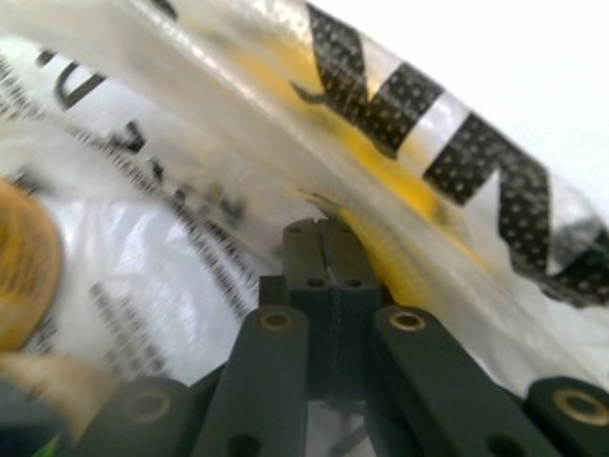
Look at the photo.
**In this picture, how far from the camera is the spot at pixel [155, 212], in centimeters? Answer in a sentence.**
The spot at pixel [155, 212] has a depth from the camera of 15.1 cm.

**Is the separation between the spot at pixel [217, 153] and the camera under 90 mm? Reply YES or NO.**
NO.

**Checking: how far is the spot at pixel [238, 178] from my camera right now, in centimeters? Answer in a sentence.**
The range from the camera to the spot at pixel [238, 178] is 13.8 cm.

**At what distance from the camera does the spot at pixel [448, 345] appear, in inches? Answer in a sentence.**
Relative to the camera, the spot at pixel [448, 345] sits at a depth of 2.6 in.

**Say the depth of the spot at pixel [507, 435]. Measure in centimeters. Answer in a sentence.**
In camera coordinates, the spot at pixel [507, 435] has a depth of 5.0 cm.

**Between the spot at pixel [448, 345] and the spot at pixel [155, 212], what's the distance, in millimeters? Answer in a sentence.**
The estimated distance from the spot at pixel [155, 212] to the spot at pixel [448, 345] is 119 mm.

